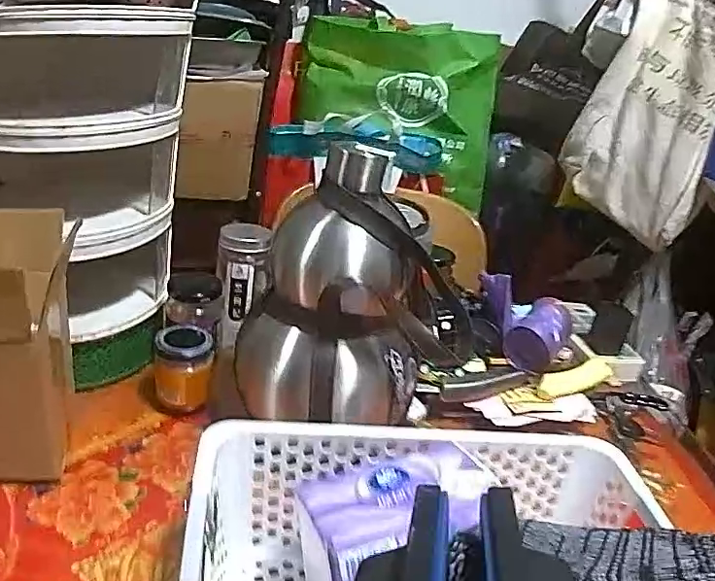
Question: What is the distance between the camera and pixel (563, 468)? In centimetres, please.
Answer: around 43.2 cm

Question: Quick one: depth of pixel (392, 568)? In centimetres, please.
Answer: around 9.3 cm

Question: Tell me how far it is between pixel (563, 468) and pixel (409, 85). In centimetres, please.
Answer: around 81.2 cm

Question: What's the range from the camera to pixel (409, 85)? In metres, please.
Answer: around 1.055 m

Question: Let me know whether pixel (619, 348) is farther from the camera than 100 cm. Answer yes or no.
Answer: no

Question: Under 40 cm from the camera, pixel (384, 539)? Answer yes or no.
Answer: yes

